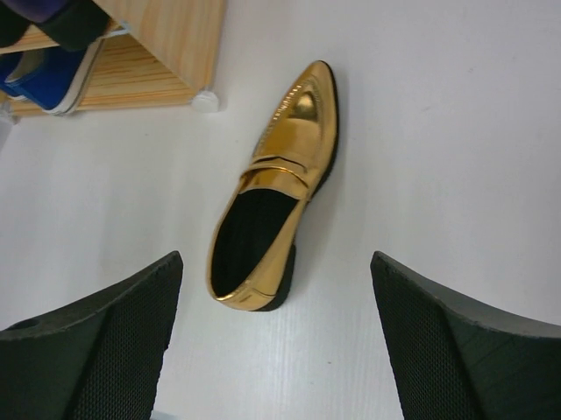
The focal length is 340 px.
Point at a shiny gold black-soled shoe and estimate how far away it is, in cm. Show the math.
Position in the image: (252, 254)
Endpoints: (244, 173), (311, 196)
Size in pixels = √((311 - 244)² + (196 - 173)²) = 71 px
Physical size ≈ 7.3 cm
Distance = focal length · physical size / size in pixels = 340 · 7.3 / 71 = 35.0 cm
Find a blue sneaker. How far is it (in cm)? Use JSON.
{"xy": [51, 76], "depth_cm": 48.7}
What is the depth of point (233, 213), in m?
0.33
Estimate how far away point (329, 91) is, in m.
0.38
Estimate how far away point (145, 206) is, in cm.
48.1
